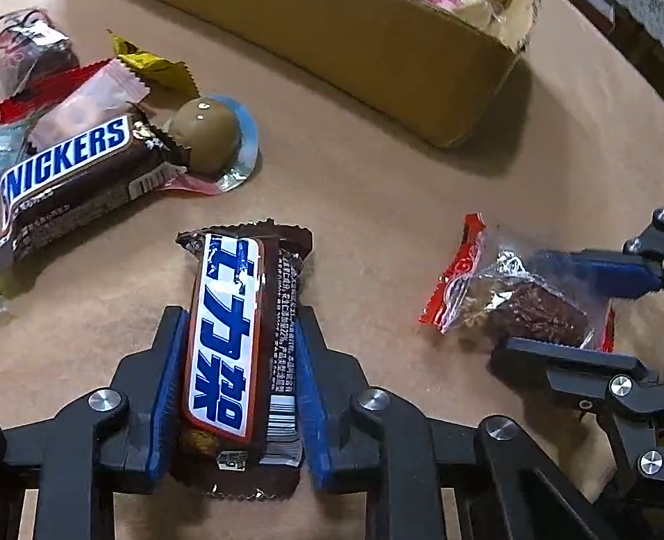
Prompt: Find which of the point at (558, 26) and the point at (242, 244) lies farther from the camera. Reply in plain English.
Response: Between the point at (558, 26) and the point at (242, 244), the more distant from the lens is the point at (558, 26).

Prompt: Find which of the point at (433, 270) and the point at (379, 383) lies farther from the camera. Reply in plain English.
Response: Between the point at (433, 270) and the point at (379, 383), the more distant from the lens is the point at (433, 270).

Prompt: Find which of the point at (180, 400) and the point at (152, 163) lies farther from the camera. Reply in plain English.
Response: Between the point at (180, 400) and the point at (152, 163), the more distant from the lens is the point at (152, 163).

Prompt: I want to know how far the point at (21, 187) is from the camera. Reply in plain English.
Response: In this image, the depth of the point at (21, 187) is roughly 10.4 centimetres.

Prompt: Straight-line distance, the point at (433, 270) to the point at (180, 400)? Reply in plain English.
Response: Measured in 3D, the distance from the point at (433, 270) to the point at (180, 400) is 10.1 centimetres.

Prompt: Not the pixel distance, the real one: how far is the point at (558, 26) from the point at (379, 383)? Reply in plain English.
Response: Measured point to point, the point at (558, 26) and the point at (379, 383) are 37.2 centimetres apart.

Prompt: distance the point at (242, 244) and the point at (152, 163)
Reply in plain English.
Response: Taking depth into account, the point at (242, 244) and the point at (152, 163) are 4.6 centimetres apart.

